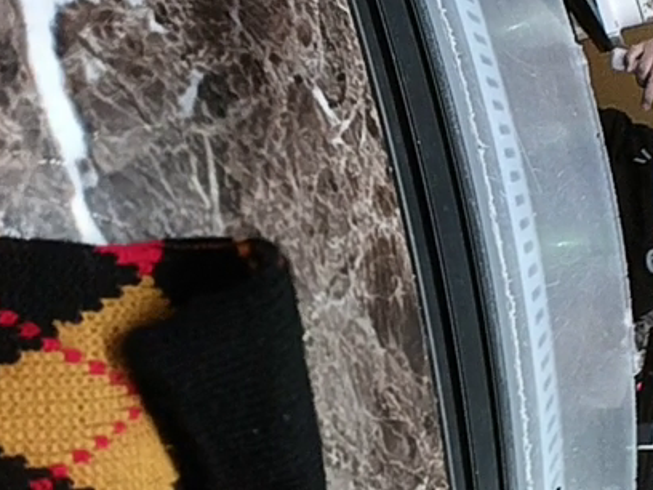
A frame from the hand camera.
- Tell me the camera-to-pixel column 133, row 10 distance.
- Roughly 9.0 cm.
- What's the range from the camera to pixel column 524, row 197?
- The camera is 24.7 cm from pixel column 524, row 197.
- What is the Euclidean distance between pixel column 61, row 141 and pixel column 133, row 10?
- approx 3.1 cm
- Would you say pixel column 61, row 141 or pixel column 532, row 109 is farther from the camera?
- Pixel column 532, row 109 sits farther back.
